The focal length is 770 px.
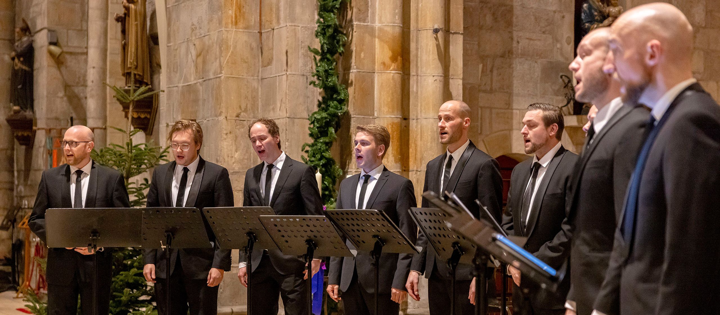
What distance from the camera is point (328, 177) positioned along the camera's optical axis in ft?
24.1

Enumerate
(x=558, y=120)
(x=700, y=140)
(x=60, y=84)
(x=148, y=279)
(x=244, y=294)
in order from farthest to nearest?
(x=60, y=84)
(x=244, y=294)
(x=148, y=279)
(x=558, y=120)
(x=700, y=140)

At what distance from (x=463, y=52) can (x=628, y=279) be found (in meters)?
6.20

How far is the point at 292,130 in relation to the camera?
749 centimetres

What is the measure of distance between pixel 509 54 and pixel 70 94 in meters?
6.89

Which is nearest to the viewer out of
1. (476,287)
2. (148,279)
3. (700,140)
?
(700,140)

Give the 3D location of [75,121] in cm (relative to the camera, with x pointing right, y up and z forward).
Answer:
(-436, 55, 1188)

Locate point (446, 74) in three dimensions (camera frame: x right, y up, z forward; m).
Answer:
(0.85, 0.81, 7.60)

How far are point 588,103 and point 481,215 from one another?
6060 mm

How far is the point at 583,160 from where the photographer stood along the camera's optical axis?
2.70 m

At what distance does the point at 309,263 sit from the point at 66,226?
62.9 inches

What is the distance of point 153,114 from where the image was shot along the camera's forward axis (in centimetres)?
977

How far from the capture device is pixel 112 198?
548cm

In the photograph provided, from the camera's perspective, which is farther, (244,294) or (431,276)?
(244,294)

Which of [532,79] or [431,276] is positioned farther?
[532,79]

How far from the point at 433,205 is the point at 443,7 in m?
3.30

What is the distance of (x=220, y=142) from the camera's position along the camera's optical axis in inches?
299

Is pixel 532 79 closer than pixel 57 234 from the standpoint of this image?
No

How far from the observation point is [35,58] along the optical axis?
12.2m

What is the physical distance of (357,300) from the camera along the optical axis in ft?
15.9

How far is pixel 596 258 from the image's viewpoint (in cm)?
261

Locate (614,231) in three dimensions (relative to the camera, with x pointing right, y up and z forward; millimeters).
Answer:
(855, -250, 2604)

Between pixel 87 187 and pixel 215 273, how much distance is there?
1.20 meters
